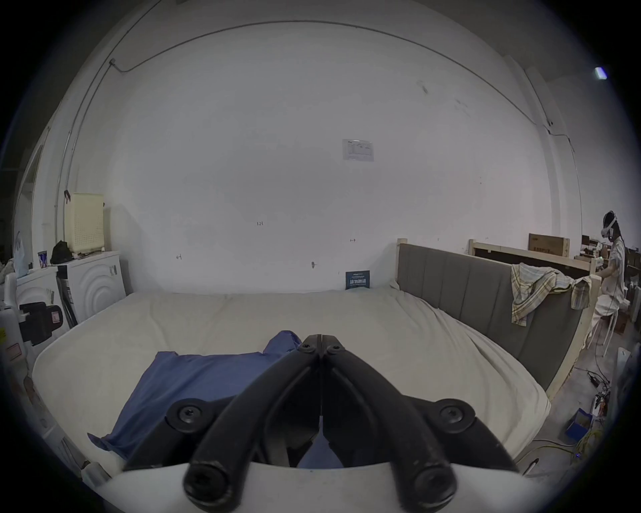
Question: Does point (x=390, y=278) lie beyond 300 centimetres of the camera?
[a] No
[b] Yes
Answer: a

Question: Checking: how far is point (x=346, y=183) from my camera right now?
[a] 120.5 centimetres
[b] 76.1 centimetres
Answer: a

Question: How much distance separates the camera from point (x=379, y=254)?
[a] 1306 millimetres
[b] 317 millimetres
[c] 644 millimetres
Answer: a

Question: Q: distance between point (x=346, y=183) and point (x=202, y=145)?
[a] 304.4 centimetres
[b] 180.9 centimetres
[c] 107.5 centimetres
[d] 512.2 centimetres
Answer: c

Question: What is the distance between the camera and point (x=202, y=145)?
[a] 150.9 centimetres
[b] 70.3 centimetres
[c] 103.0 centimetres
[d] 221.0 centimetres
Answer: c

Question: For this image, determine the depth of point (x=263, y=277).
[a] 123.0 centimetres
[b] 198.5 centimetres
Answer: a

